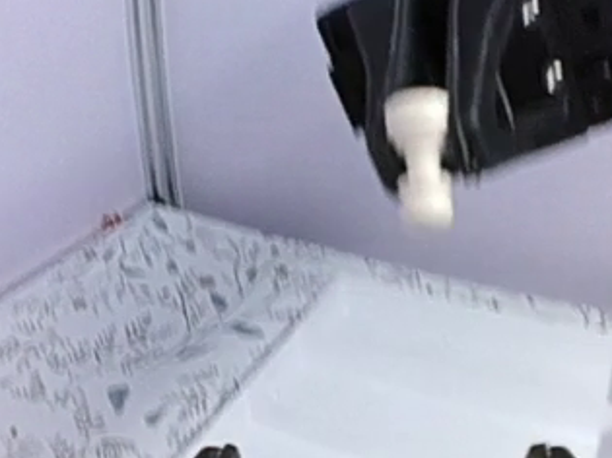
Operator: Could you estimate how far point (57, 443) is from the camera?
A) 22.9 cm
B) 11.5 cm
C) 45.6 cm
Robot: C
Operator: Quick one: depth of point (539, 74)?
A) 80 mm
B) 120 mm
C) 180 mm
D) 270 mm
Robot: C
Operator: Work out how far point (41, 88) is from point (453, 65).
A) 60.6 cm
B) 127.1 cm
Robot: A
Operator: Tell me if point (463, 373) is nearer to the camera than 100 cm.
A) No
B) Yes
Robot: B
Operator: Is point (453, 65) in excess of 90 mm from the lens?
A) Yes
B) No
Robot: A
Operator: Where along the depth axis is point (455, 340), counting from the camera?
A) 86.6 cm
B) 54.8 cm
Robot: B
